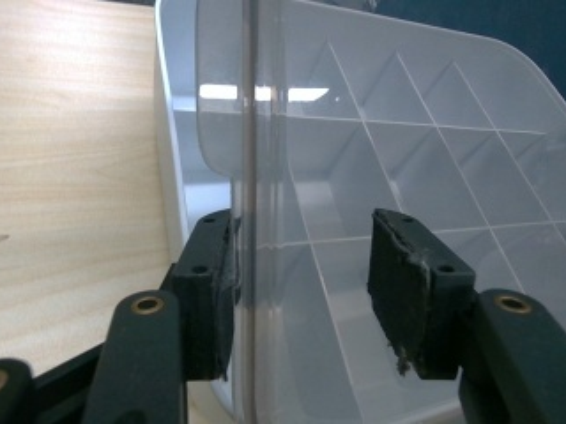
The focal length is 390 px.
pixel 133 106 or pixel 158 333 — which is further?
pixel 133 106

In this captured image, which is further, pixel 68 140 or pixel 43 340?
pixel 68 140

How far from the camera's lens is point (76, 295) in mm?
189

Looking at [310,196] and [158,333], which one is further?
[310,196]

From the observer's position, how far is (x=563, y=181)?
11.15 inches

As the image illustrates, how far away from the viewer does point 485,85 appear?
1.017 feet

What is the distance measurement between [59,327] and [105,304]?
0.87 inches

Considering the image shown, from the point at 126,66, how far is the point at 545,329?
0.954 feet

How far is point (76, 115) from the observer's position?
0.239 meters

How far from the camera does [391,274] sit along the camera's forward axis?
0.089m

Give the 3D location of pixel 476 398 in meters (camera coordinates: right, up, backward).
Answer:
(0.034, -0.033, -0.068)

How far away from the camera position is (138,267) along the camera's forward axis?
0.678 ft

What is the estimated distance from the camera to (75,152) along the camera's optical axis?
0.743 feet

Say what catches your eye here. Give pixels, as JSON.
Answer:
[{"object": "dividers", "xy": [446, 151]}]

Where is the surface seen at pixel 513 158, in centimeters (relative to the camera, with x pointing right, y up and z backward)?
(17.6, 4.1, -29.5)

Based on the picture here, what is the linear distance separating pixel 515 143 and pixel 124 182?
0.936 ft

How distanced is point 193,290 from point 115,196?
0.565ft

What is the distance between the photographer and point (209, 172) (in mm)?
255
